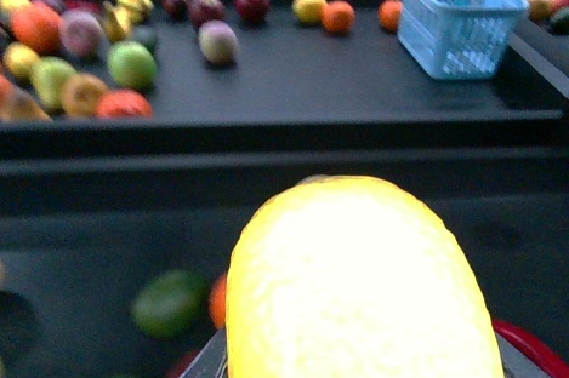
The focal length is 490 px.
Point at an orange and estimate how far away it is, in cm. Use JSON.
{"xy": [337, 13], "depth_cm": 120.7}
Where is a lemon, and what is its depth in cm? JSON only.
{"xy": [308, 4], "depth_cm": 126.1}
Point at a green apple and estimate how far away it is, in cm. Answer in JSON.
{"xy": [130, 62], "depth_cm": 89.3}
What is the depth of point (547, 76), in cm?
90.7
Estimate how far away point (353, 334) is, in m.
0.07
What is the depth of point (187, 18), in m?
1.26
